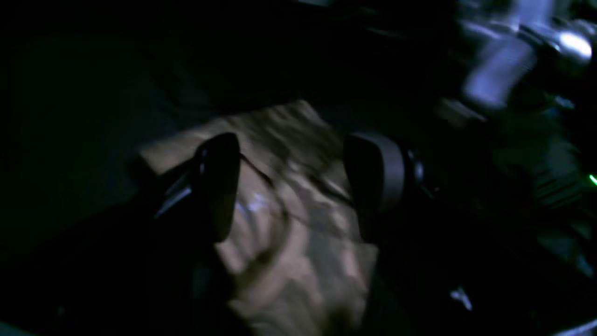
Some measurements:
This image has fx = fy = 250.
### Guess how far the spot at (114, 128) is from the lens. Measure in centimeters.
23.0 cm

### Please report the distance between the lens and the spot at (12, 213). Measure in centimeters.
17.5 cm

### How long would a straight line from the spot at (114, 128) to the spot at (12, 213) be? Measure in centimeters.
9.4 cm

